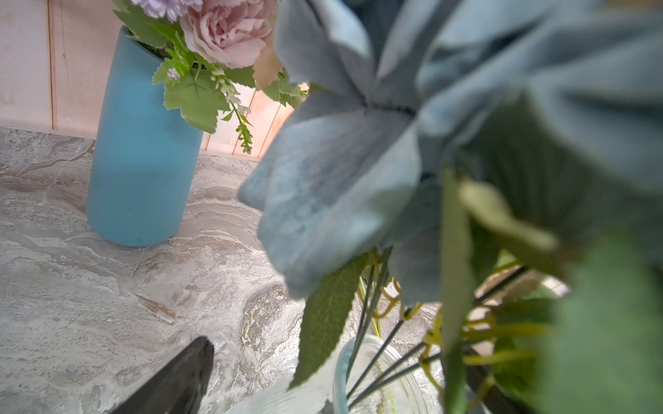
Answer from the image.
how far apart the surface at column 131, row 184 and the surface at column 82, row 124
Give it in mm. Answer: 253mm
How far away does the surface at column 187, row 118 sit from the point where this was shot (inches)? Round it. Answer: 6in
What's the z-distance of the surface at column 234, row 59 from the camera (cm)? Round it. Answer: 13cm
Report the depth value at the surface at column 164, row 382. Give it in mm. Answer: 68mm
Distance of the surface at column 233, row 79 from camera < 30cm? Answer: Yes
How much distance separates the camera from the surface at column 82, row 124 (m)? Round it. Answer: 0.37m
